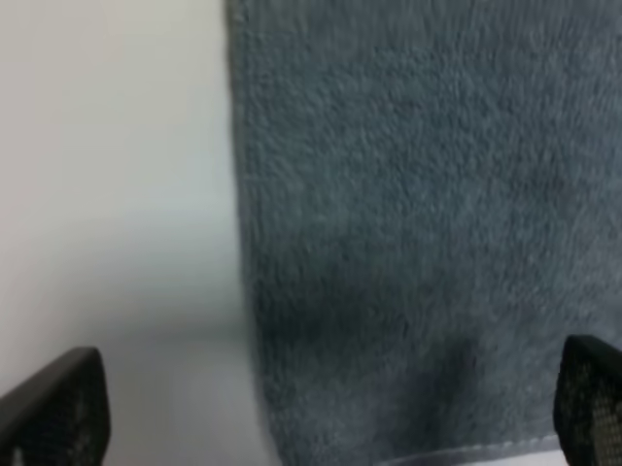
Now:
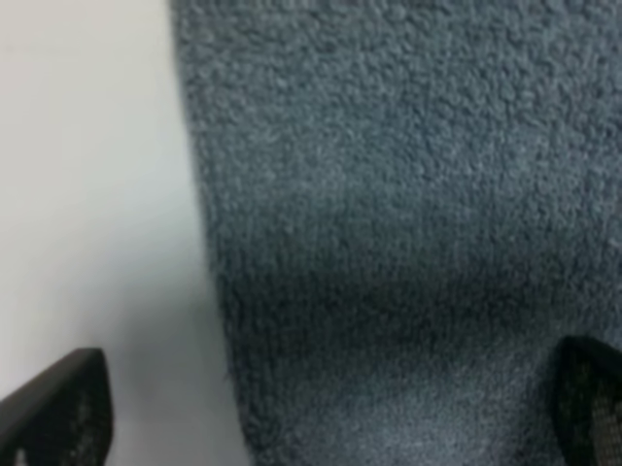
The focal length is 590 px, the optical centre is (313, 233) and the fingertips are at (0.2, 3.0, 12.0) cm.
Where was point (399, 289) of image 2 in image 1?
[383, 291]
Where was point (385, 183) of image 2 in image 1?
[376, 217]
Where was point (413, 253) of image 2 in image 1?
[394, 266]
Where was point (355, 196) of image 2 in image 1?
[355, 225]
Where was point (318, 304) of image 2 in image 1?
[326, 300]
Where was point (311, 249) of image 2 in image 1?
[323, 261]
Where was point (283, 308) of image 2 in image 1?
[301, 303]
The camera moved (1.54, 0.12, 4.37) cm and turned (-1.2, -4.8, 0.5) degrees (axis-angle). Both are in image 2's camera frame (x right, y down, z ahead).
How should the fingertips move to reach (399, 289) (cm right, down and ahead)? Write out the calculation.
Match in image 1: (383, 291)
Lens distortion: small
Corrected for the turn = (383, 291) rotated by (1.2, 4.8, -0.5) degrees = (434, 278)
Parallax in x = 434 - 399 = 35 px
Pixels from centre = 434 - 313 = 121 px
Depth = (focal length × move right - pixels from centre × move ahead) / parallax = (590 × 1.54 - 121 × 4.37) / 35 = (908.6 - 528.77) / 35 = 379.83 / 35 = 10.9 cm
Right of the camera = (x - centre x) × depth / focal length = (399 - 313) × 10.9 / 590 = 1.6 cm
Down from the camera = (y - centre y) × depth / focal length = (289 - 233) × 10.9 / 590 = 1.0 cm
From the fingertips = (right, down, depth) - fingertips = (1.6, 1.0, 10.9) - (0.2, 3.0, 12.0) = (1.4, -2.0, -1.1) cm
Between the fingers? no
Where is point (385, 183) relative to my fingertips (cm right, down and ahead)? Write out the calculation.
Match in image 1: (376, 217)
Lens distortion: small
Corrected for the turn = (376, 217) rotated by (1.2, 4.8, -0.5) degrees = (426, 204)
Parallax in x = 426 - 385 = 41 px
Pixels from centre = 426 - 313 = 113 px
Depth = (focal length × move right - pixels from centre × move ahead) / parallax = (590 × 1.54 - 113 × 4.37) / 41 = (908.6 - 493.81) / 41 = 414.79 / 41 = 10.1 cm
Right of the camera = (x - centre x) × depth / focal length = (385 - 313) × 10.1 / 590 = 1.2 cm
Down from the camera = (y - centre y) × depth / focal length = (183 - 233) × 10.1 / 590 = -0.9 cm
From the fingertips = (right, down, depth) - fingertips = (1.2, -0.9, 10.1) - (0.2, 3.0, 12.0) = (1.0, -3.9, -1.9) cm
Between the fingers? no
